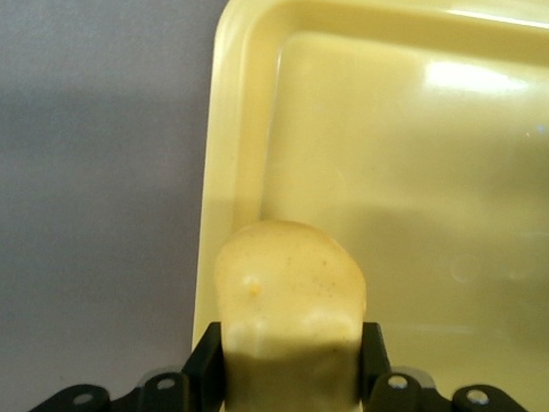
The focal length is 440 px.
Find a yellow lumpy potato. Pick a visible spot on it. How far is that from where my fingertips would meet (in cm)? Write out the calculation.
Where the fingertips would meet: at (294, 365), depth ~ 16.4 cm
Yellow lumpy potato: at (290, 284), depth ~ 13.4 cm
Ahead = object depth - fingertip depth = 13.4 - 16.4 = -3.0 cm
Right of the fingertips ~ 0.1 cm
Down from the fingertips ~ -3.6 cm
Distance = sqrt(ahead**2 + right**2 + down**2) = sqrt((-3.0)**2 + 0.1**2 + (-3.6)**2) = 4.7 cm
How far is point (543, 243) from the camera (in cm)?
23.9
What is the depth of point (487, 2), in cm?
19.1
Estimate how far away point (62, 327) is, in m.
0.258
